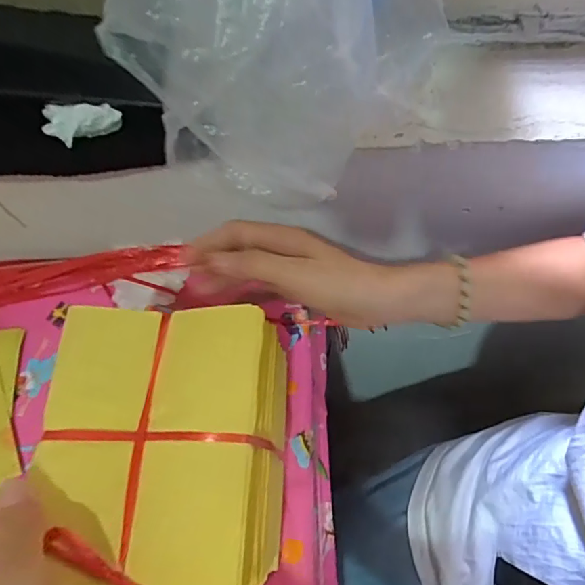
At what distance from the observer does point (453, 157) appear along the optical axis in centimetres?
37.7

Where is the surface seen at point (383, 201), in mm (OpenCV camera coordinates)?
(80, -77, 420)

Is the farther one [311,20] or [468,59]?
[468,59]

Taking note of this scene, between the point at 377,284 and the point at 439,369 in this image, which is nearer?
the point at 377,284

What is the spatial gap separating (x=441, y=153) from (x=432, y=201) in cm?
5.9

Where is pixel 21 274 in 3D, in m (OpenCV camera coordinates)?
(-0.237, -0.015, 0.507)

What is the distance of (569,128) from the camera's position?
1.172ft

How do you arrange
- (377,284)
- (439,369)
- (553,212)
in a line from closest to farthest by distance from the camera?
(377,284)
(553,212)
(439,369)

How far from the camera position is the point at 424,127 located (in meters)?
0.376

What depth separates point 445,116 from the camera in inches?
14.86

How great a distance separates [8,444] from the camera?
0.447 metres

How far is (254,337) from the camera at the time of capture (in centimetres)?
31.2

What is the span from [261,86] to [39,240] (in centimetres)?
31.6

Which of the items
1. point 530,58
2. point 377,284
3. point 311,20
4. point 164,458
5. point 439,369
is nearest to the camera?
point 311,20

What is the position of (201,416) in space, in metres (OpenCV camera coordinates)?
(-0.049, 0.071, 0.299)

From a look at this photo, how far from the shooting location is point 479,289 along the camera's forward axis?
0.359 metres

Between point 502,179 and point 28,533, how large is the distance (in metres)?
0.391

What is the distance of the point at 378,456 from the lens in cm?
108.2

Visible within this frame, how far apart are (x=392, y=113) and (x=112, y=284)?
0.305 meters

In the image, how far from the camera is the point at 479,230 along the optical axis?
45.7cm

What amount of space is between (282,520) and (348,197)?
0.257 meters

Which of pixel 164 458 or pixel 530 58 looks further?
pixel 530 58

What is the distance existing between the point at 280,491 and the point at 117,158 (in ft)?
0.900
